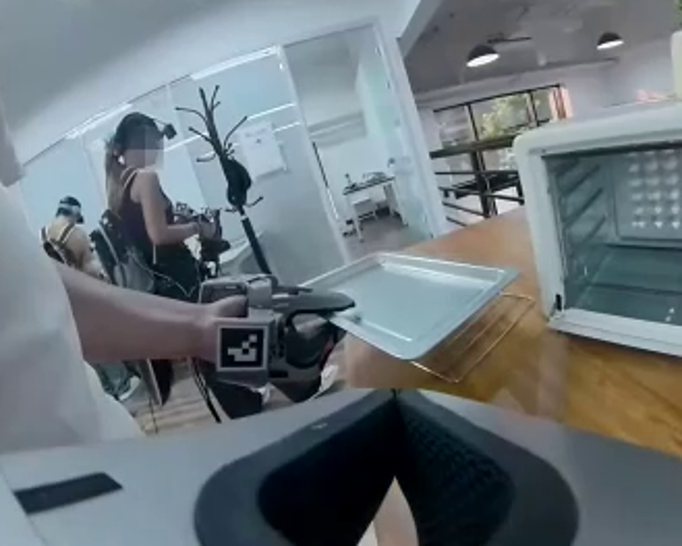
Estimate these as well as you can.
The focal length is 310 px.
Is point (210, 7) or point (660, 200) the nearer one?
point (660, 200)
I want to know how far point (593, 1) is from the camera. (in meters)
2.60
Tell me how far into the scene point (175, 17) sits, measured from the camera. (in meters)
2.22
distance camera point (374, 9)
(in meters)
2.31
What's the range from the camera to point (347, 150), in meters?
3.74
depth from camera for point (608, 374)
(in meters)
0.27
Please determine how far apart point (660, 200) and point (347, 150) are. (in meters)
3.72
